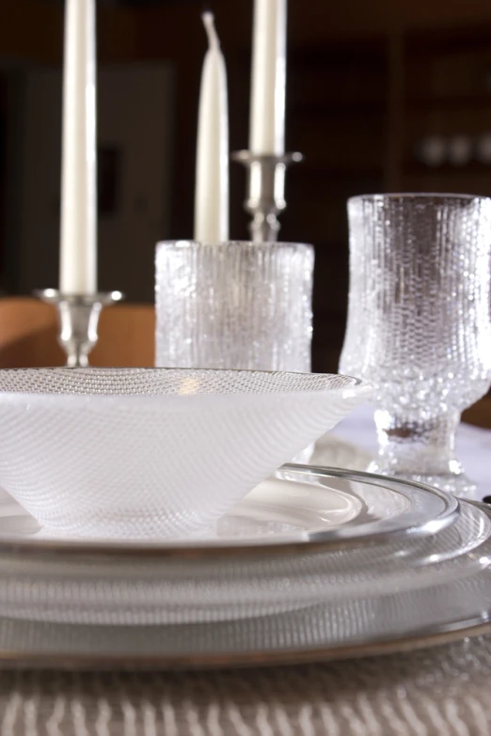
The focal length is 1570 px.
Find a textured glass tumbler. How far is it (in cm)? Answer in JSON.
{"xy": [234, 305], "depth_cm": 86.9}
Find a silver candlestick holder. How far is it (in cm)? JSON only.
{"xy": [265, 191], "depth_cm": 101.0}
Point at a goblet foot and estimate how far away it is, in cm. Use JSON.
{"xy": [434, 480], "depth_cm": 80.9}
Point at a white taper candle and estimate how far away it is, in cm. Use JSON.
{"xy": [212, 146], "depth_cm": 102.0}
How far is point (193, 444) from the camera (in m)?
0.572
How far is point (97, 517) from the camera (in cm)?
59.1
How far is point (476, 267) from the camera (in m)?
0.829
